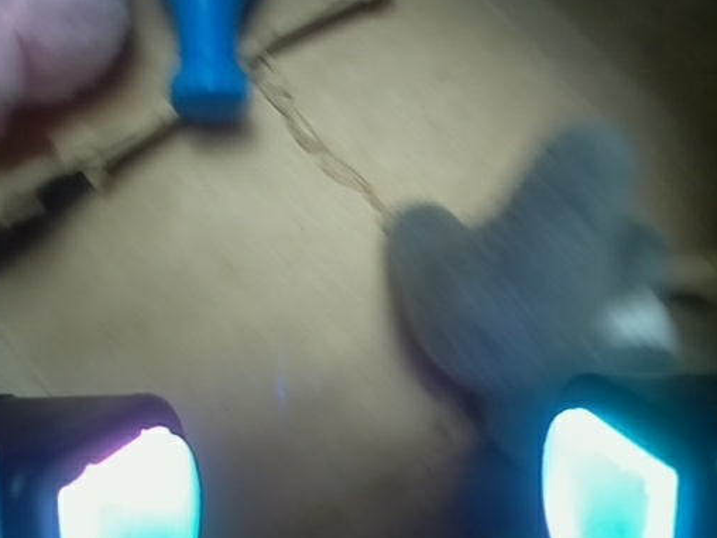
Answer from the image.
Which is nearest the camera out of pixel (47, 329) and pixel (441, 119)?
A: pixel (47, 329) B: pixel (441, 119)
A
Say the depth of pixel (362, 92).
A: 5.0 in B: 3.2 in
A
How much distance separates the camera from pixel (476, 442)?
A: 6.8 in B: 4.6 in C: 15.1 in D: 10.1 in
B
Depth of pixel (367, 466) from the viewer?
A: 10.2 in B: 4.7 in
B
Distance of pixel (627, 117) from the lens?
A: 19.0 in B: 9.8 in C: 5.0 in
C
